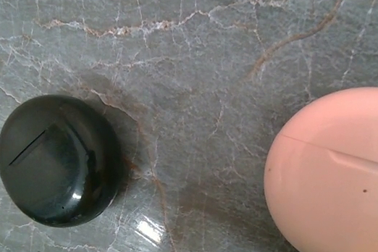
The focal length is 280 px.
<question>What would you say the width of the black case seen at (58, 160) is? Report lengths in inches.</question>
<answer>1.9 in</answer>
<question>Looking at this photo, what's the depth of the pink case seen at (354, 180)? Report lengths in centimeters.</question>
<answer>6.9 cm</answer>
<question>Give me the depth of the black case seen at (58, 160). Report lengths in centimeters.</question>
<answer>9.7 cm</answer>
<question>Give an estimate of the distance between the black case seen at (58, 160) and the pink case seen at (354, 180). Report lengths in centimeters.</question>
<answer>9.2 cm</answer>
